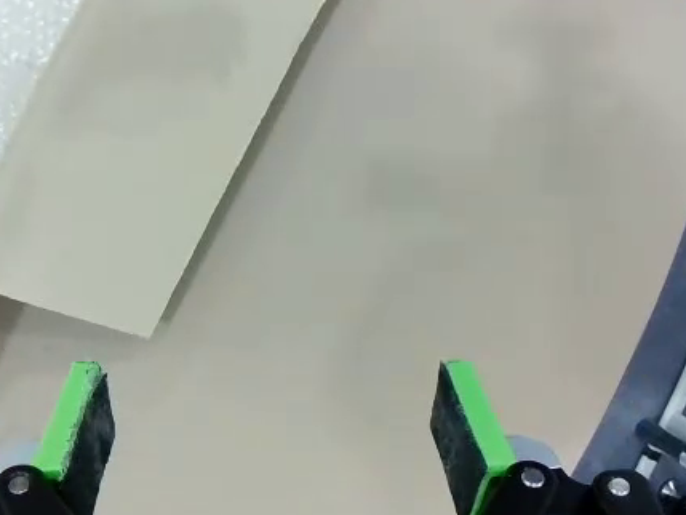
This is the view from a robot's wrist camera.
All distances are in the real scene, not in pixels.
How much distance lies between the spot at pixel column 325, row 338 and the spot at pixel column 8, row 123, point to point? 0.262 m.
How much distance lies between the spot at pixel column 279, row 61 and the spot at pixel column 613, row 187, point to point? 0.261 m.
How much distance lies between the spot at pixel column 291, row 141 and the spot at pixel column 167, row 224, point to point? 0.100 m.
What distance separates the spot at pixel column 613, row 187 from the camera? 0.403 m.
depth from camera for the spot at pixel column 325, row 338 0.385 m.
please estimate depth for the spot at pixel column 279, row 61 0.338 m.
what is distance of the spot at pixel column 146, row 506 to the camera 0.380 m.
Guess how far the spot at pixel column 167, row 224 is from the lens. 0.330 m.
